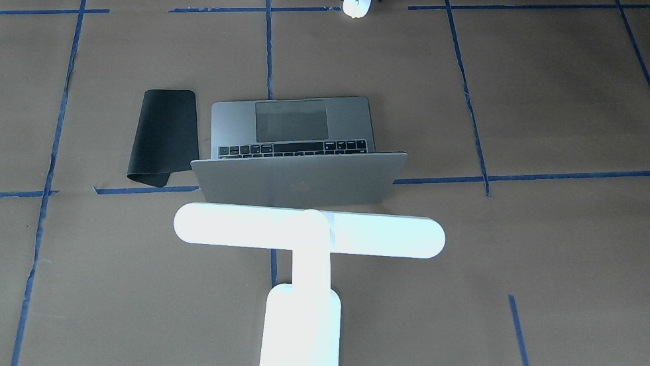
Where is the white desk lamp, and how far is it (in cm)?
(302, 321), 42.2 cm
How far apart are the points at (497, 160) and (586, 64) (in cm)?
31.8
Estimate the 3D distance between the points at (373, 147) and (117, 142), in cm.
48.1
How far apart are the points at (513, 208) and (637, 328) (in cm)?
26.1
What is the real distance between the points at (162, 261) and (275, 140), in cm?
29.0
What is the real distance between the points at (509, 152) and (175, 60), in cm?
68.4
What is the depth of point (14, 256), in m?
0.771
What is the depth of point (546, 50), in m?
0.989
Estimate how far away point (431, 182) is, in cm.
85.0
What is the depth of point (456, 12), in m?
1.016
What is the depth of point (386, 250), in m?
0.462
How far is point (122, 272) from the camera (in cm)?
76.2
